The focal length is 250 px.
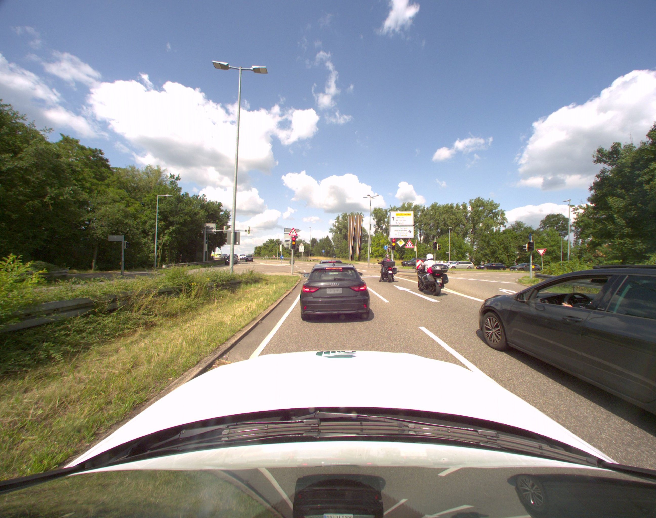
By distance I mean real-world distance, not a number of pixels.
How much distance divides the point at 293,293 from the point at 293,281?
3.60 m

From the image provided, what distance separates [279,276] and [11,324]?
15576 millimetres

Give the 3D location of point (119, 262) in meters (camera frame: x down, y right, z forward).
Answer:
(0.55, -21.59, 24.91)

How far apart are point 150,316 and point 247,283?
23.5ft

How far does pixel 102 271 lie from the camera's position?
22.5m

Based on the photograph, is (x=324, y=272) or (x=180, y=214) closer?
(x=324, y=272)

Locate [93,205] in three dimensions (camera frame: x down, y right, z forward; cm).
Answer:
(-462, -2149, 2206)

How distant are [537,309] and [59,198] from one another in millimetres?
22502

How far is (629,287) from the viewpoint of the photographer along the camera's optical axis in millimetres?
2346

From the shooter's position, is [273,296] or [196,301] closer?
[196,301]

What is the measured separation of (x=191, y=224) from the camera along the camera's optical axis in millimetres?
34123

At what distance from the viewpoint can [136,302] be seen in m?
5.03

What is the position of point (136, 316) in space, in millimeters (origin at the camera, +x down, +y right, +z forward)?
(1086, -3645, 4562)

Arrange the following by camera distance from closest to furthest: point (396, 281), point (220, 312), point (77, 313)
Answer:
1. point (77, 313)
2. point (220, 312)
3. point (396, 281)

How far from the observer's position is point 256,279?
527 inches

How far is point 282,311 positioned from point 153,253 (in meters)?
30.9

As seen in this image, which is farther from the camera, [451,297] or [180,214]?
[180,214]

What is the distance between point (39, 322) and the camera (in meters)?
3.45

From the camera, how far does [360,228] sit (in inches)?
2510

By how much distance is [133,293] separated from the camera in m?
4.99

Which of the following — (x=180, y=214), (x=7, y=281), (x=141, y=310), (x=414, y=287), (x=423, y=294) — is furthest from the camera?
(x=180, y=214)

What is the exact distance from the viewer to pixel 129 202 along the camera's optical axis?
105 feet

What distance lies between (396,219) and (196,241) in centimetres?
3390
